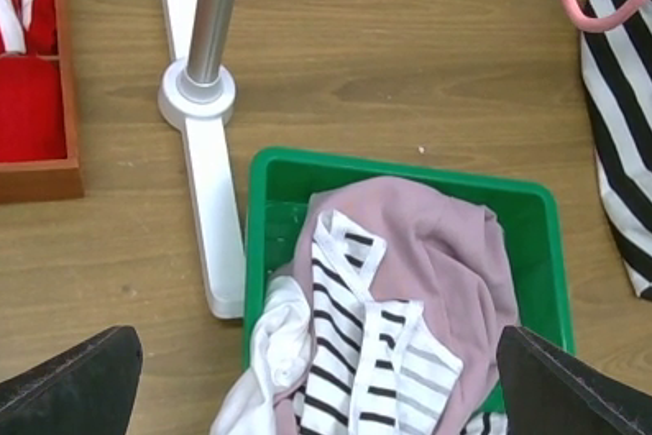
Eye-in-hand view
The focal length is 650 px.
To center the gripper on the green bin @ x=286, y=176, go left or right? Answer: left
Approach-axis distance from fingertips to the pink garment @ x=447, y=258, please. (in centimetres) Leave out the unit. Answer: 22.3
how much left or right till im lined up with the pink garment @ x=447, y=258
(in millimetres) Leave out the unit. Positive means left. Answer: -82
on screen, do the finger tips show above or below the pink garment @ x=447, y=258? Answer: below
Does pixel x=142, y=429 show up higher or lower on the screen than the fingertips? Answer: lower
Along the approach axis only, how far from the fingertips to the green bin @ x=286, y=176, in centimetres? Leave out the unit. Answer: 27.8
